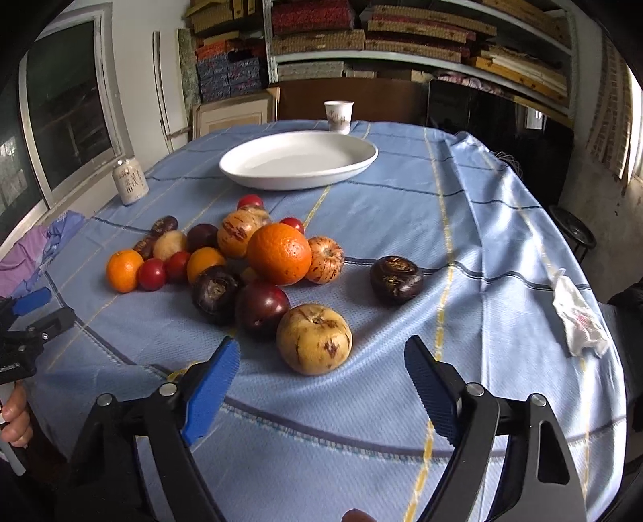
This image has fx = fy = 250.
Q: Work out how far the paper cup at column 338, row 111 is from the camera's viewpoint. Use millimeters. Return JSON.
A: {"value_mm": 515}
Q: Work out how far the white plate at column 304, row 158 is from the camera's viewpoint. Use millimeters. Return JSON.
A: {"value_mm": 417}
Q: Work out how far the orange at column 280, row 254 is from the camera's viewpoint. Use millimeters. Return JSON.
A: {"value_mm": 158}
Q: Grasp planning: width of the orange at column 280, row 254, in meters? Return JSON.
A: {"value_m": 0.045}
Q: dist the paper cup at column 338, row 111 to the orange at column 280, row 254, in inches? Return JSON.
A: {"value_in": 20.9}
